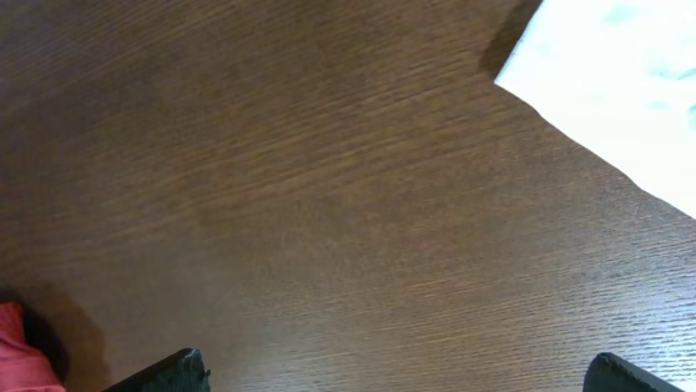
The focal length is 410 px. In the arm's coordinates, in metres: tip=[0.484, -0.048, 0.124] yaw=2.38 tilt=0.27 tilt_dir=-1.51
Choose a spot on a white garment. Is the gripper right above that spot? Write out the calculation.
White garment: at (661, 79)
Going straight down, the gripper lands at: (445, 230)
Offset right in the image ≈ 0.091 m
Offset up in the image ≈ 0.076 m
Image right, in the arm's axes = (cos(yaw), sin(yaw)) = (cos(2.38), sin(2.38)) = (-0.724, 0.690)
Image up, in the arm's axes = (-sin(yaw), cos(yaw)) = (-0.690, -0.724)
Move = offset right * image right + offset up * image up = 0.091 * (-0.724, 0.690) + 0.076 * (-0.690, -0.724) = (-0.118, 0.008) m
Target = tip + move = (0.484, -0.048) + (-0.118, 0.008) = (0.366, -0.040) m
Distance to move = sqrt((-0.118)^2 + 0.008^2) = 0.118 m
Lined up (within 0.02 m)? 0.118 >= 0.02, so no
